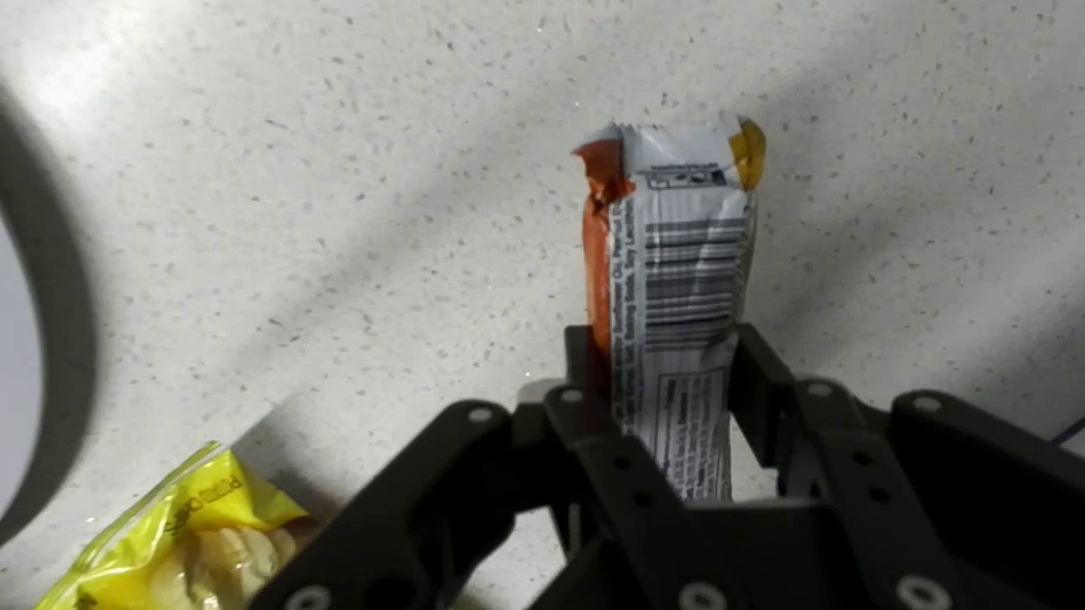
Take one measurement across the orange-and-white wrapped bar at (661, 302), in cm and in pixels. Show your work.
Physical size ≈ 3.7 cm
Endpoints: (587, 295), (742, 310)
Size in pixels = √((742 − 587)² + (310 − 295)²) = 156 px
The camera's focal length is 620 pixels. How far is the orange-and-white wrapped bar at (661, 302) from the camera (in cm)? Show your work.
Distance from the camera = focal length × physical size / size in pixels = 620 × 3.7 / 156 = 14.7 cm
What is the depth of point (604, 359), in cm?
15.3
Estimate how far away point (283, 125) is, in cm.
20.4
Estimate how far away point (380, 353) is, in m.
0.235
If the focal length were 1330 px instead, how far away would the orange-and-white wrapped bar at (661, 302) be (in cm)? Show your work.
Distance from the camera = focal length × physical size / size in pixels = 1330 × 3.7 / 156 = 31.5 cm
